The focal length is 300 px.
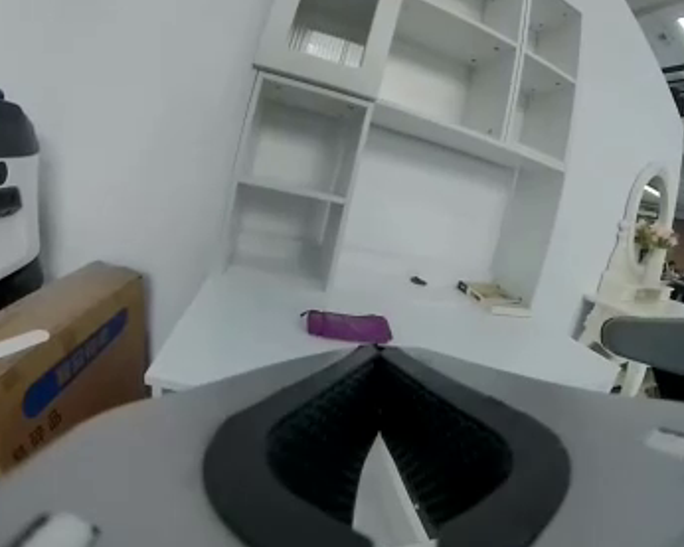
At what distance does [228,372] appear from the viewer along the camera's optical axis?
42.3 cm

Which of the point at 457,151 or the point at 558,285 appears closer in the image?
the point at 457,151

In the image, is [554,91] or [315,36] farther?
[554,91]

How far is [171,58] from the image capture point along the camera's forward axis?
666 millimetres

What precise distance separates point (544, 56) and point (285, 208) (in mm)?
1132

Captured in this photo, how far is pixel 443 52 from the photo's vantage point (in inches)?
30.24

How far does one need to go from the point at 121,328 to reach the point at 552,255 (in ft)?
5.188

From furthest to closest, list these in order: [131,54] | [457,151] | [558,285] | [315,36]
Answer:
[558,285] > [457,151] > [131,54] > [315,36]

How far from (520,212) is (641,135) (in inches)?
46.49

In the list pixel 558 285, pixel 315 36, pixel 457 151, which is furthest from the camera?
pixel 558 285

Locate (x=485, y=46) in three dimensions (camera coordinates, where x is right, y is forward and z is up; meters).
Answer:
(0.427, 0.658, 0.673)

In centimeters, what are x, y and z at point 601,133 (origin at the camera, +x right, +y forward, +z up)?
(126.1, 100.8, 62.3)

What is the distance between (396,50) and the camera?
764 mm

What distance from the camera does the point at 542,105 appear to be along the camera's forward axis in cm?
81.9

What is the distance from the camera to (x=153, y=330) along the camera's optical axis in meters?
0.923

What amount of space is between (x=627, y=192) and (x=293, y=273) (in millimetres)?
1778

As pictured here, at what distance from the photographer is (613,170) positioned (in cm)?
109.7

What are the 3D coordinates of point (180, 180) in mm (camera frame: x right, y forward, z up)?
(-475, 795, 250)

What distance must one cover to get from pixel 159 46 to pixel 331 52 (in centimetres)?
55.3

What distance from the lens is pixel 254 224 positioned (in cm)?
89.5

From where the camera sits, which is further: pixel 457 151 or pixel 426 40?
pixel 457 151

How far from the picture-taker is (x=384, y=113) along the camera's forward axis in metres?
0.688

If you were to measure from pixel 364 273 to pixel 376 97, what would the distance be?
567 mm
